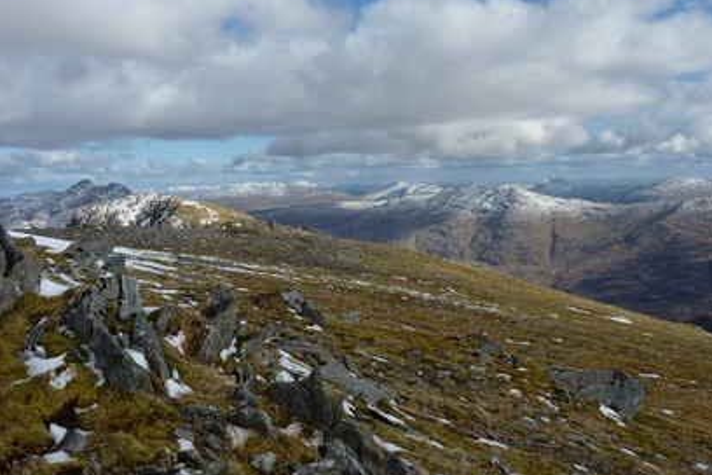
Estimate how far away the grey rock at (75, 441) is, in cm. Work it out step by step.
Endpoints: (58, 443), (88, 443)
True span ≈ 18.9 cm
Span in the image = 88 − 58 = 30 px
Focal length ≈ 600 px
Distance = focal length × true span / span in the image = 600 × 18.9 / 30 = 378.0 cm
